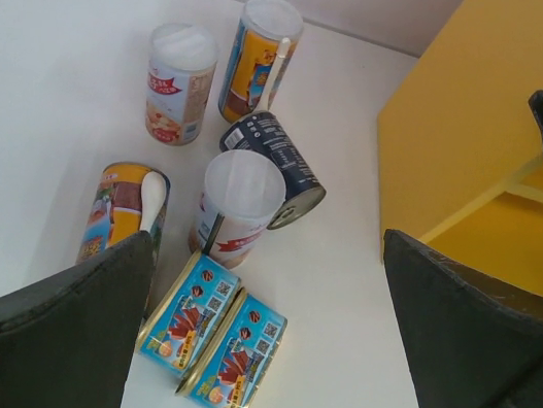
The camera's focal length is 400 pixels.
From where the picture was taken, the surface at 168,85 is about 38.2 centimetres away.
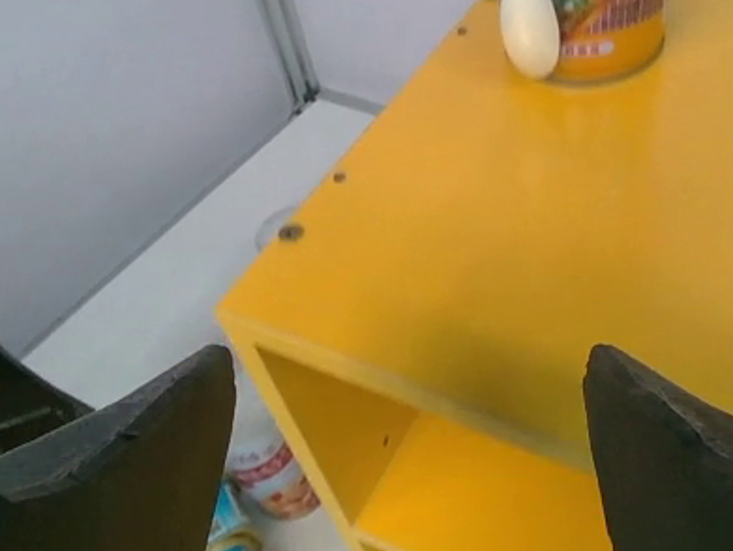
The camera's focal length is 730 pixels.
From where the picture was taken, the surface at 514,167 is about 25.3 centimetres away.
